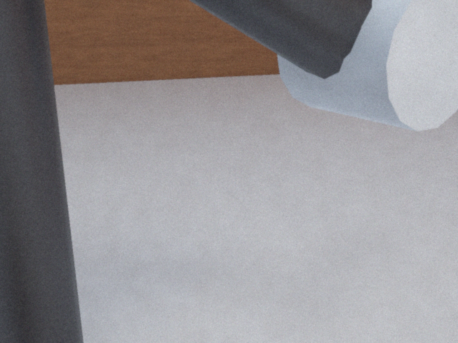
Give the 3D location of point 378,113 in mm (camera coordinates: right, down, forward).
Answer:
(92, -35, 433)

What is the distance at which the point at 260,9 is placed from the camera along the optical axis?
0.404 meters

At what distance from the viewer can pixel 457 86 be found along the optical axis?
450 mm

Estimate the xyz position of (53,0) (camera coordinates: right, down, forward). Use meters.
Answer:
(-0.637, -0.621, 2.561)

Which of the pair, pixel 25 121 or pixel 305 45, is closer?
pixel 25 121

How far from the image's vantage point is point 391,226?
1233mm

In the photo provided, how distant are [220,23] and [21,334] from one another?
2587mm

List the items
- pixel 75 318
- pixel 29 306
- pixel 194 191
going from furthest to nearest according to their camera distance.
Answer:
pixel 194 191 → pixel 75 318 → pixel 29 306

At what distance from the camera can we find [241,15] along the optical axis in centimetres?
40.9

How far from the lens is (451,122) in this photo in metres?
2.142

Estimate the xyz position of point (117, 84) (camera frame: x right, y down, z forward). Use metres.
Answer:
(-0.427, -0.331, 2.692)

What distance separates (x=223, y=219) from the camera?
1.247m

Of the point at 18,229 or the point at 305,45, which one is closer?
the point at 18,229

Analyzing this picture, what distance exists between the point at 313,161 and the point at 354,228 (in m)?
0.446

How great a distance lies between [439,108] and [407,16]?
6.9 cm

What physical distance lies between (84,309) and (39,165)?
55.0 centimetres

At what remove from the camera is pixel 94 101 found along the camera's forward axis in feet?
7.679

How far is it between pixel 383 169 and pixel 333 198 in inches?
10.49

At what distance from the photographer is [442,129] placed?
2036 mm

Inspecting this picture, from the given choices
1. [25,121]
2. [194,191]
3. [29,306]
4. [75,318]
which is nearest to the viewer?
[25,121]

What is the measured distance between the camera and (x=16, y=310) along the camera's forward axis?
0.401m

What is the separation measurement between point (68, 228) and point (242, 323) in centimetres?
49.1

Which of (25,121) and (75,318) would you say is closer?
(25,121)
